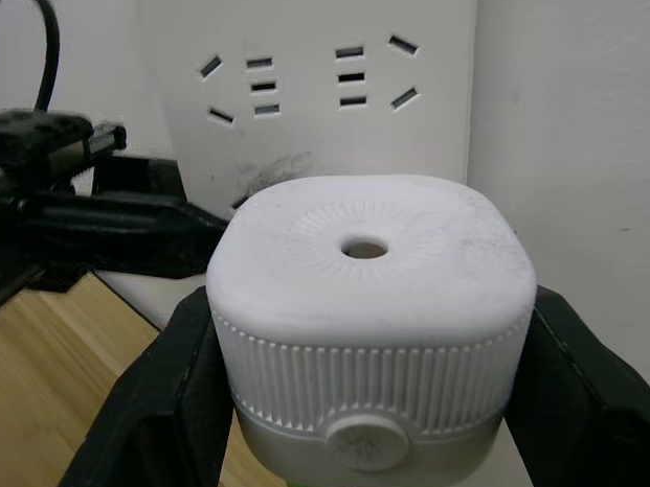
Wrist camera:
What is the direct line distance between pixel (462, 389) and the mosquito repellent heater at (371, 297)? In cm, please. 2.0 cm
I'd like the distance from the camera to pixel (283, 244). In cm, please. 7.4 cm
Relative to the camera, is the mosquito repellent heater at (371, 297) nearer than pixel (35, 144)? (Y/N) Y
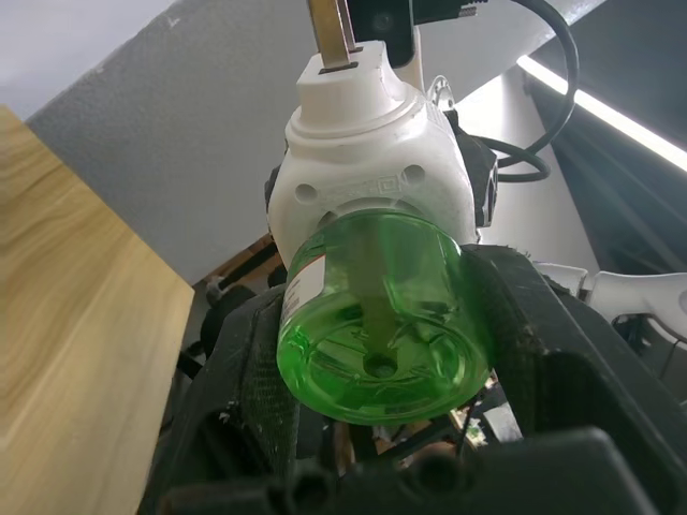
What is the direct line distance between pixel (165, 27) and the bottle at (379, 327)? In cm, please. 69.1 cm
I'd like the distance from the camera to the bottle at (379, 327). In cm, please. 7.8 cm
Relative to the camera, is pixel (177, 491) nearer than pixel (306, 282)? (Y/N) Y
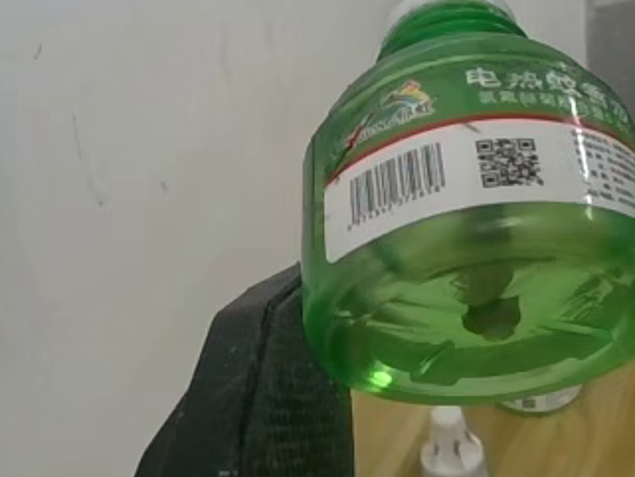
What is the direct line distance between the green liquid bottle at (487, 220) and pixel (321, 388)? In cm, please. 2.9 cm
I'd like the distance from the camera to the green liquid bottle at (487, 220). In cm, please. 7.4 cm
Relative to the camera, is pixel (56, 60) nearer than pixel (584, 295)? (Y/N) N
